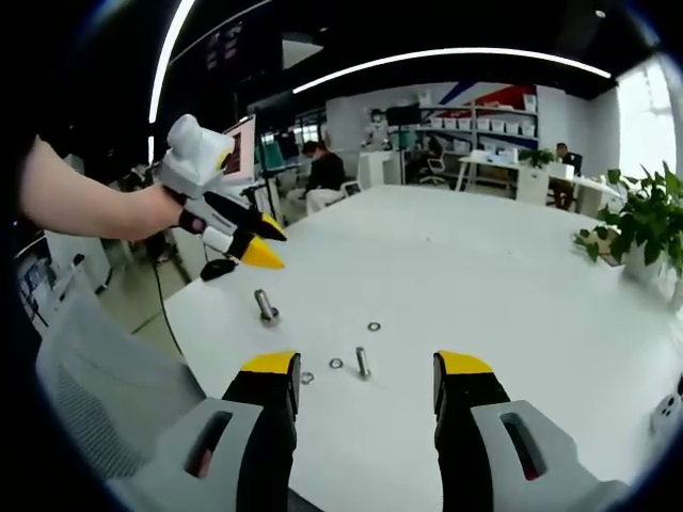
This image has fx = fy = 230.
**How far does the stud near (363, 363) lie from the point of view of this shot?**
9.8 in.

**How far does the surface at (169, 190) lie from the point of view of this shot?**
6.9 in.

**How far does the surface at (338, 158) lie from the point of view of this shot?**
91.6 in.

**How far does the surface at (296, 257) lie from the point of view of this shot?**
23.0 in.

